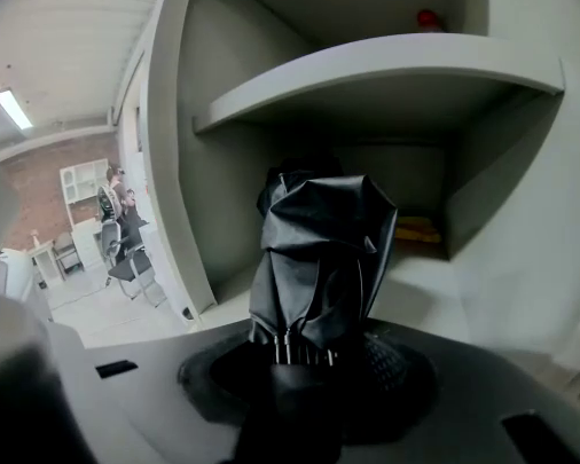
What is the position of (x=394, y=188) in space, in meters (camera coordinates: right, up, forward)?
(0.244, 0.102, 0.353)

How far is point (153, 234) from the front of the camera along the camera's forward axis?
100.9 centimetres

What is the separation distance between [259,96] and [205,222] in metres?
0.148

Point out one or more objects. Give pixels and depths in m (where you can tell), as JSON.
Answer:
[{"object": "shelf", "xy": [404, 59]}, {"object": "black folded umbrella", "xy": [319, 248], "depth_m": 0.076}]

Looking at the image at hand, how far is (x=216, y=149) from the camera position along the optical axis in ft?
0.625

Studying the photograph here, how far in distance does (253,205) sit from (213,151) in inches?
3.65

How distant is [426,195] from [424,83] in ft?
1.135

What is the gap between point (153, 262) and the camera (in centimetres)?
111.9

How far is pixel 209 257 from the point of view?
208 millimetres

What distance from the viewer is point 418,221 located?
306mm

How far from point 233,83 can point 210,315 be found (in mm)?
279

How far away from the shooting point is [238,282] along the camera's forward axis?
22.4 centimetres

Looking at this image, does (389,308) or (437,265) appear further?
(437,265)

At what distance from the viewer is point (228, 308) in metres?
0.183

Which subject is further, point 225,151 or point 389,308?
point 225,151

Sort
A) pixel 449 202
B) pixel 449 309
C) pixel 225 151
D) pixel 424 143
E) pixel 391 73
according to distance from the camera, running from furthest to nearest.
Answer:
1. pixel 424 143
2. pixel 449 202
3. pixel 225 151
4. pixel 449 309
5. pixel 391 73

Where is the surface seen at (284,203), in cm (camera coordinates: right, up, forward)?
(-0.3, 1.5, 8.9)

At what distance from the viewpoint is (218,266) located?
0.721ft
